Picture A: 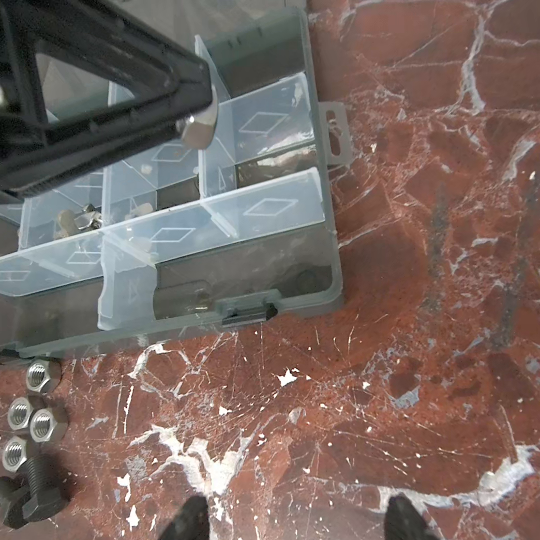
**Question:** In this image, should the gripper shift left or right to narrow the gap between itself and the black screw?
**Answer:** left

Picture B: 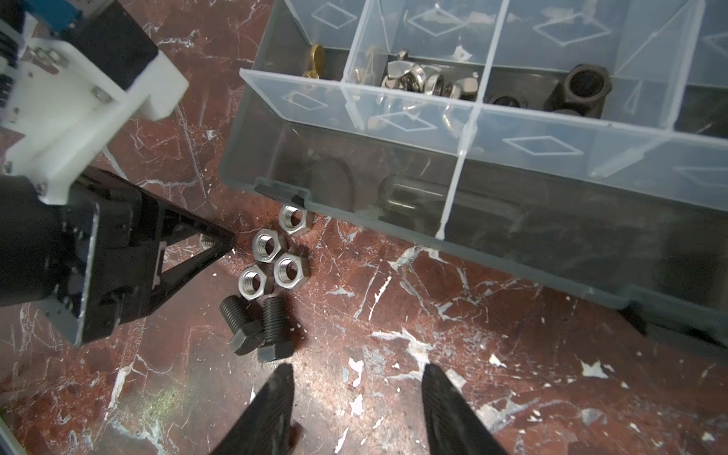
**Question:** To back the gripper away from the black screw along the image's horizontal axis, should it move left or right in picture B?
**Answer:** right

